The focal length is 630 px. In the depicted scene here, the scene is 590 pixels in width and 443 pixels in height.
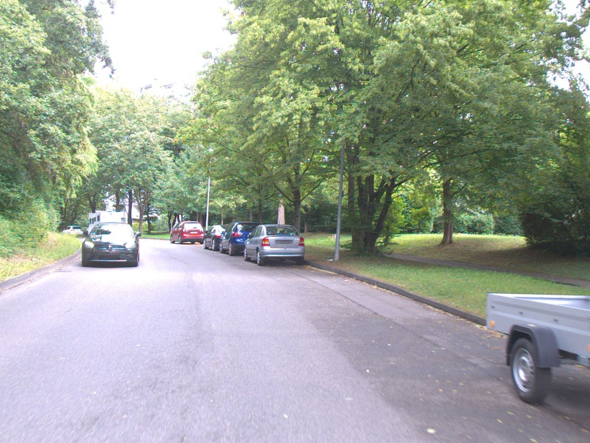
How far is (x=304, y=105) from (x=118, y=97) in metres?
54.4

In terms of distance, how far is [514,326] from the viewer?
6.16 meters

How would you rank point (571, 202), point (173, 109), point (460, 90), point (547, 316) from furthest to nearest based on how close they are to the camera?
point (173, 109) → point (571, 202) → point (460, 90) → point (547, 316)

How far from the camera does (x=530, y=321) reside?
580cm

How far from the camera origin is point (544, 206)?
22137mm

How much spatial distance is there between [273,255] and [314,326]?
12751mm

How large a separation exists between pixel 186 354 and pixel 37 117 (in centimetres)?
1341

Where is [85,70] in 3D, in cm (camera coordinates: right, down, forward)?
(-722, -495, 2146)

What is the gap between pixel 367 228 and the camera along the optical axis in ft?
78.6

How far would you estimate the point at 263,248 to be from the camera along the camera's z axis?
22.2 m

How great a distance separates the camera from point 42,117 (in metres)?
18.0

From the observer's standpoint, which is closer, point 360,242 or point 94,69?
point 94,69

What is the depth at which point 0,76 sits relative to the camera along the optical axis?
17.1m

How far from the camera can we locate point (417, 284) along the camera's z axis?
1409 cm

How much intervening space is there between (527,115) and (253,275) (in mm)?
9198

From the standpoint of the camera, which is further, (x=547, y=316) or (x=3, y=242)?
(x=3, y=242)

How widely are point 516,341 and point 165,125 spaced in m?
69.5

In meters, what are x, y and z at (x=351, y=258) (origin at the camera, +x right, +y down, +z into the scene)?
(2.02, 1.28, 22.93)

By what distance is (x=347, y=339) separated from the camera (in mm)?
8461

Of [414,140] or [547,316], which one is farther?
[414,140]

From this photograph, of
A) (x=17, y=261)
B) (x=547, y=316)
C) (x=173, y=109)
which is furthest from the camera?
(x=173, y=109)

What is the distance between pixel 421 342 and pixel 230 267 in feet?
44.8

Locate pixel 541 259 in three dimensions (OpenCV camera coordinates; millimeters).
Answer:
(9548, 1415, 24859)
